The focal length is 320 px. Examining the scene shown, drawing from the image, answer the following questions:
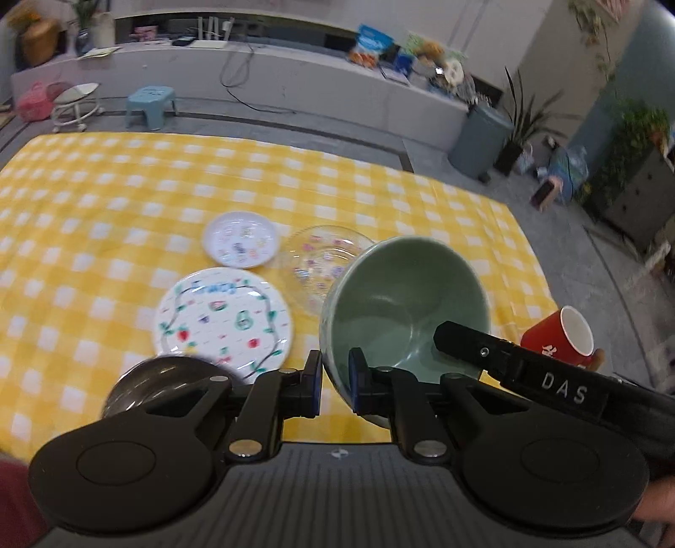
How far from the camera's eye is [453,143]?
171.5 centimetres

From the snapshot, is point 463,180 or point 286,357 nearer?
point 286,357

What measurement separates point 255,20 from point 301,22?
264 millimetres

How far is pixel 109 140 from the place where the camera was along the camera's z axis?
464 millimetres

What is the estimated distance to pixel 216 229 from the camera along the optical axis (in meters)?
0.392

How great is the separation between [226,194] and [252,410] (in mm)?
438

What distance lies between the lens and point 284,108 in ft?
5.097

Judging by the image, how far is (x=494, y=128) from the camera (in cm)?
139.9

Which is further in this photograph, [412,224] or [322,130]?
[322,130]

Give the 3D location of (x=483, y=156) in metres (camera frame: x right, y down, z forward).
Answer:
(0.822, -0.715, 1.561)

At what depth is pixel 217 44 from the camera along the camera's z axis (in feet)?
4.143

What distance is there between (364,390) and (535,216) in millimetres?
2030

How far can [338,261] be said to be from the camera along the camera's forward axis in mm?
428

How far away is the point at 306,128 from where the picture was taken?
1.493 metres

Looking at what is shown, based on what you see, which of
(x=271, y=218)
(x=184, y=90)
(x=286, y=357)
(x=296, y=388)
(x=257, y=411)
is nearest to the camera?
(x=257, y=411)

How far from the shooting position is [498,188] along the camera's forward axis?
171.0 centimetres

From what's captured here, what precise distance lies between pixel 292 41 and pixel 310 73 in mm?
335

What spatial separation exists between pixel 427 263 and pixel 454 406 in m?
0.106

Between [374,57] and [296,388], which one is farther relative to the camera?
[374,57]

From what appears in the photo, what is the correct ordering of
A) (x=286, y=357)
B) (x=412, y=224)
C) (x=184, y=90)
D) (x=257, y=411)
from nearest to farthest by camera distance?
(x=257, y=411)
(x=286, y=357)
(x=412, y=224)
(x=184, y=90)

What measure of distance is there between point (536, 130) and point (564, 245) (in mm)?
795

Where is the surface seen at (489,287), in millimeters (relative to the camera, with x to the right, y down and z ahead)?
(246, 9, 475)

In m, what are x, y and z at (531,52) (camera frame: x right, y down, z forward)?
(1.240, -1.484, 1.327)
